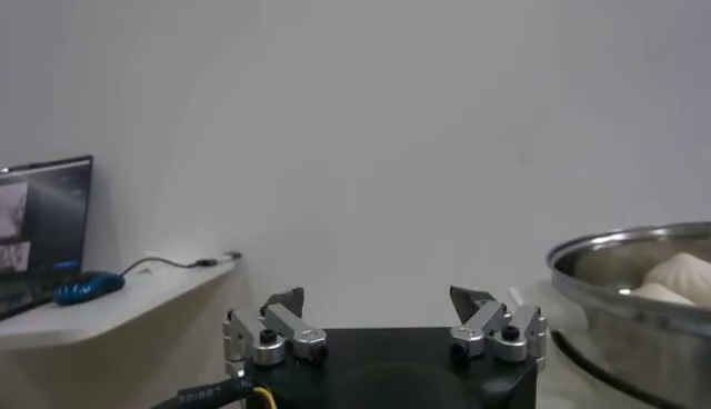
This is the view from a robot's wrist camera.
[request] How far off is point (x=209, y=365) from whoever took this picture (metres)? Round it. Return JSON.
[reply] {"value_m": 0.74}
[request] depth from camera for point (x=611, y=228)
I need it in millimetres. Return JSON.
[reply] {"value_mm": 609}
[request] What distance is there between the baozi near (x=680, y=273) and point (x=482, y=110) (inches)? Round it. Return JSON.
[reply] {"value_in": 15}
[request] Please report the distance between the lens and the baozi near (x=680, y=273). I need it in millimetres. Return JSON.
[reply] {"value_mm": 365}
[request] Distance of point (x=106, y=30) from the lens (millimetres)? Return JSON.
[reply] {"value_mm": 737}
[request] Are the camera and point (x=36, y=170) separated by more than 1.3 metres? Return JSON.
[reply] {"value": false}
